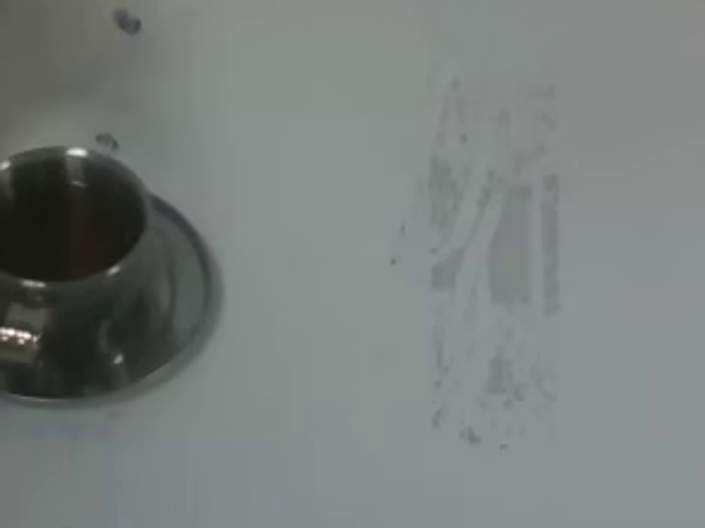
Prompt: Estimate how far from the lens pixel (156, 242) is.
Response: 46.4cm.

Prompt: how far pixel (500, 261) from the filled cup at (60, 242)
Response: 14.8cm.

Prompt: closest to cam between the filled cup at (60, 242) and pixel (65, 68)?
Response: The filled cup at (60, 242).

